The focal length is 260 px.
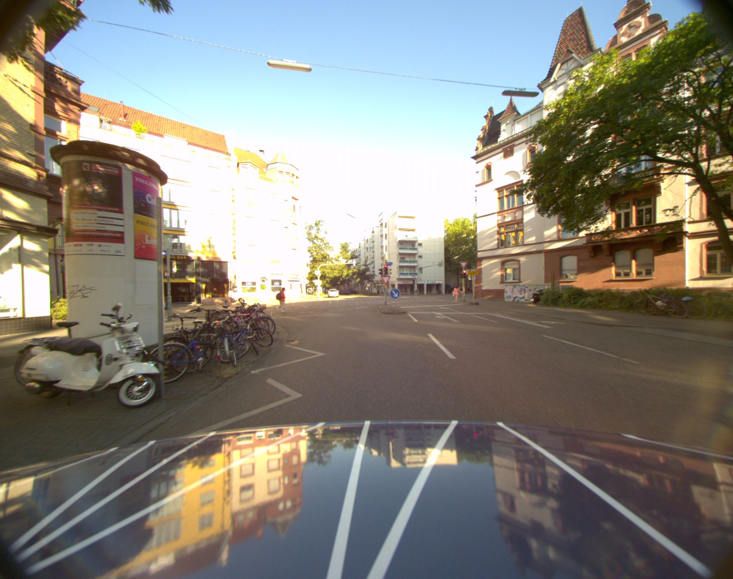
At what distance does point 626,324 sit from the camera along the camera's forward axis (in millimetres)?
10577

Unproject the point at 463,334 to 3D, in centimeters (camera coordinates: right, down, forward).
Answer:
(327, 146, 881)

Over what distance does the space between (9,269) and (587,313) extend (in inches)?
959

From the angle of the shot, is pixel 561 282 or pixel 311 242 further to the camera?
pixel 311 242

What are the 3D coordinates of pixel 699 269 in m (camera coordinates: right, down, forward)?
(22.53, -1.56, 17.48)

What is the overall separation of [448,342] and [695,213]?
76.7 feet

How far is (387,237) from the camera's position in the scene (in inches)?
2506

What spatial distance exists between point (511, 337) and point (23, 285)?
1562 centimetres

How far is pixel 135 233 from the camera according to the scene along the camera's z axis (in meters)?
5.00

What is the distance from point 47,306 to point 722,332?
2254 centimetres

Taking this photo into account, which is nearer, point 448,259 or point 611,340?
point 611,340

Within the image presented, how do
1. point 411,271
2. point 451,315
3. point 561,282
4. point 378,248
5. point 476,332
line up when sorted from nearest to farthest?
point 476,332, point 451,315, point 561,282, point 411,271, point 378,248

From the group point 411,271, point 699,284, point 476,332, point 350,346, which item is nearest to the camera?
point 350,346

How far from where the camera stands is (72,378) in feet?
11.0

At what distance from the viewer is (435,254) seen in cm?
5940

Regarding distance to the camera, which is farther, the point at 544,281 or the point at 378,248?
the point at 378,248

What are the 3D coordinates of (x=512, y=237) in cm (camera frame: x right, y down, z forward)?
(1554, -591, 2768)

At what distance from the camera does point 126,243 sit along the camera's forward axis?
4.86 meters

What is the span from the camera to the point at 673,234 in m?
17.5

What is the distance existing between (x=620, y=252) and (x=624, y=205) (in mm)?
5408

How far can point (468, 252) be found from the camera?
68769 millimetres

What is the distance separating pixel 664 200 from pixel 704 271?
5.53 meters

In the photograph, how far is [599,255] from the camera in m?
21.6
